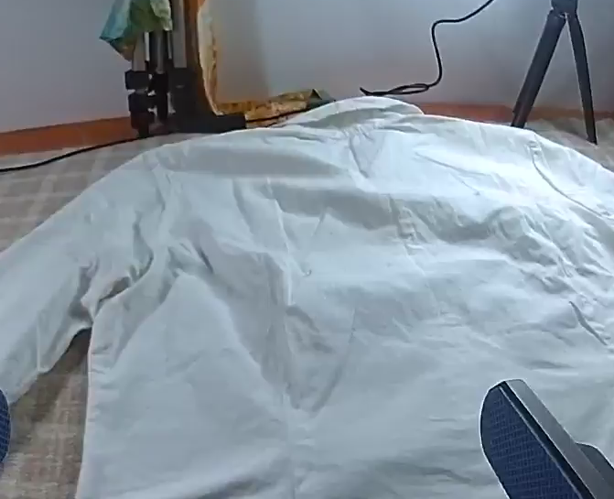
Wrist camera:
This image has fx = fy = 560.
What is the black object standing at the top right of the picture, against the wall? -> Tripod legs
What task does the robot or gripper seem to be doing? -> Folding or flattening a garment
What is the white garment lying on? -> The white garment is lying on a beige checked surface.
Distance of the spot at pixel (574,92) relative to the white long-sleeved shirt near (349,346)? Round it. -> About 0.60 meters apart.
